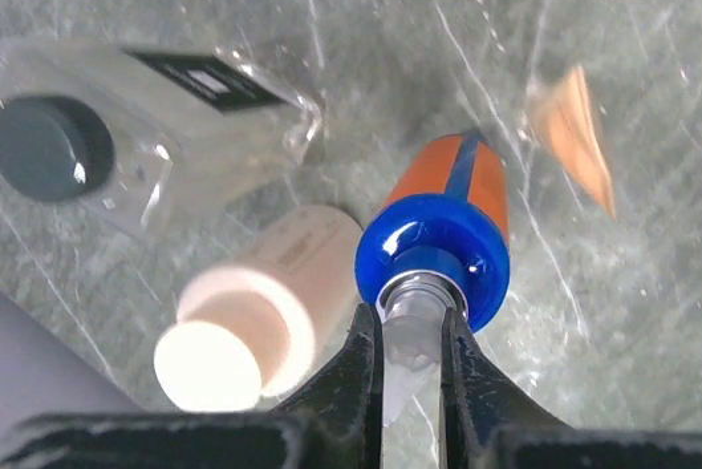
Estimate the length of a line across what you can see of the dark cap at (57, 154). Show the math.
Real span ≈ 3.3 cm
Edges: (57, 96), (57, 201)
Span in the image = 201 - 96 = 105 px
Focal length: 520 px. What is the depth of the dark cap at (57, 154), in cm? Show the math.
Distance from the camera = focal length * real span / span in the image = 520 * 3.3 / 105 = 16.3 cm
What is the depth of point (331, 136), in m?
0.333
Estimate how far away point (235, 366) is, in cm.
21.2
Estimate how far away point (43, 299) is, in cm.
40.5
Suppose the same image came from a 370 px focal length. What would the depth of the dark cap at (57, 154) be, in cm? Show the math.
Distance from the camera = focal length * real span / span in the image = 370 * 3.3 / 105 = 11.6 cm
